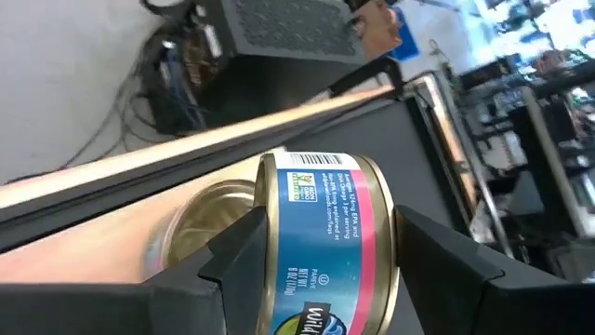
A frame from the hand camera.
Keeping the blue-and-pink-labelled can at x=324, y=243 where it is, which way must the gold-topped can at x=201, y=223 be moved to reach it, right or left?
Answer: right
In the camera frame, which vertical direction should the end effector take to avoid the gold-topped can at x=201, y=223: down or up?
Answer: up
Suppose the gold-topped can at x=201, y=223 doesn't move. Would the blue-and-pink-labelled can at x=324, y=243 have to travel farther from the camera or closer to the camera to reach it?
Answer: farther
